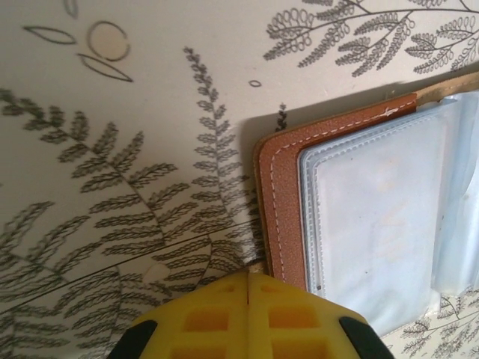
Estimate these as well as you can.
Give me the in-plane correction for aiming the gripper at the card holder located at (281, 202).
0.009 m right; 0.030 m up.
